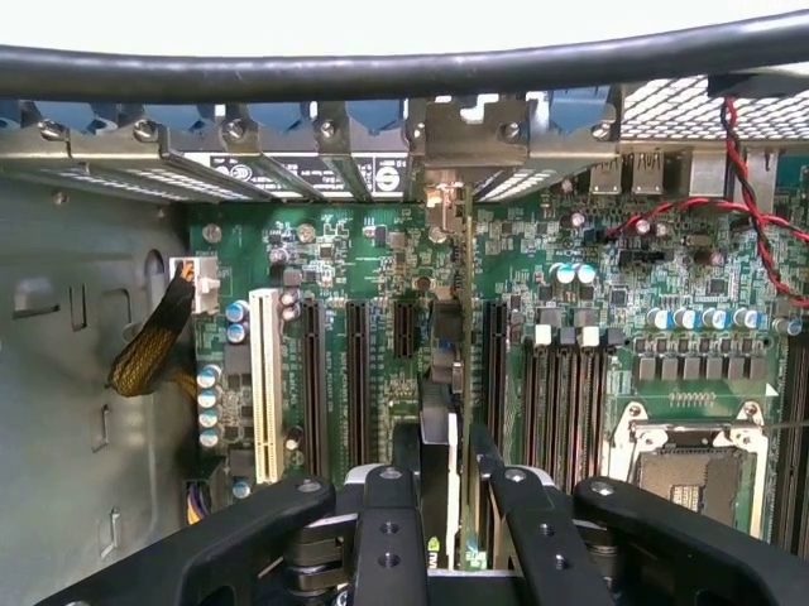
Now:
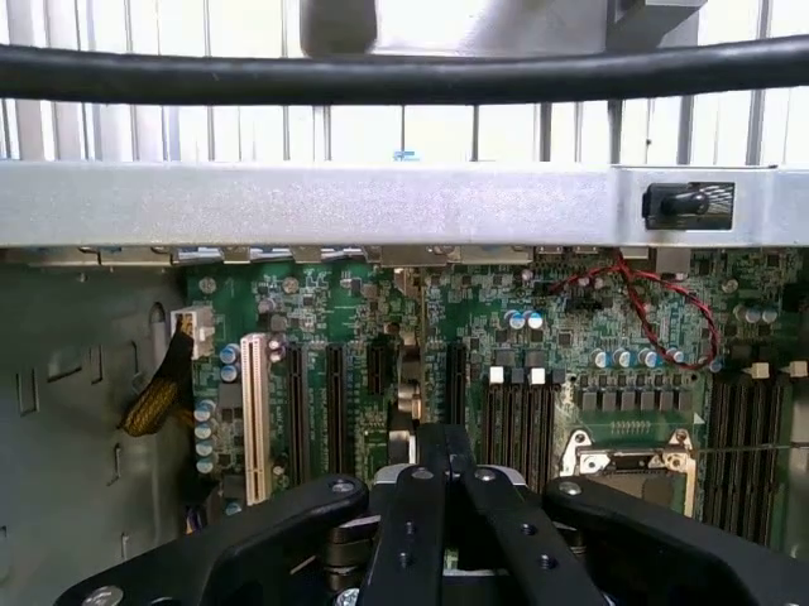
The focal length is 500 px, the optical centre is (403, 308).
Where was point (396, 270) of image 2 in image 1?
[427, 216]
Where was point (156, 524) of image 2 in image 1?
[152, 501]
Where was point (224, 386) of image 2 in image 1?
[230, 349]
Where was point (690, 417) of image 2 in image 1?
[762, 388]
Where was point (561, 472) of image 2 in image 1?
[613, 450]
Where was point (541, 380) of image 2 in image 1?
[594, 341]
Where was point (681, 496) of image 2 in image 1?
[750, 480]
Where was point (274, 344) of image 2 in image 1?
[288, 298]
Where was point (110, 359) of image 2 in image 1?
[97, 304]
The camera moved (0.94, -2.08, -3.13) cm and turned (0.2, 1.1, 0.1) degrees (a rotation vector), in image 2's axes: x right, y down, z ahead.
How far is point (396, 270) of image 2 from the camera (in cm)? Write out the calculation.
Match in image 1: (427, 216)
Lens distortion: small
Without the rotation = (427, 216) rotated by (-0.2, -1.1, -0.1) degrees = (417, 218)
Disparity in y = 218 - 270 = -52 px
Pixels from centre = 218 - 308 = -90 px
Depth = (focal length × move down - pixels from centre × move ahead) / disparity = (500 × (-2.08) - (-90) × (-3.13)) / (-52) = (-1040 - 281.7) / (-52) = -1321.7 / (-52) = 25.4 cm
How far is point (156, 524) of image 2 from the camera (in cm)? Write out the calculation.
Match in image 1: (152, 501)
Lens distortion: small
Without the rotation = (152, 501) rotated by (-0.2, -1.1, -0.1) degrees = (140, 505)
Disparity in y = 505 - 524 = -19 px
Pixels from centre = 505 - 308 = 197 px
Depth = (focal length × move down - pixels from centre × move ahead) / disparity = (500 × (-2.08) - 197 × (-3.13)) / (-19) = (-1040 - (-616.61)) / (-19) = -423.39 / (-19) = 22.3 cm
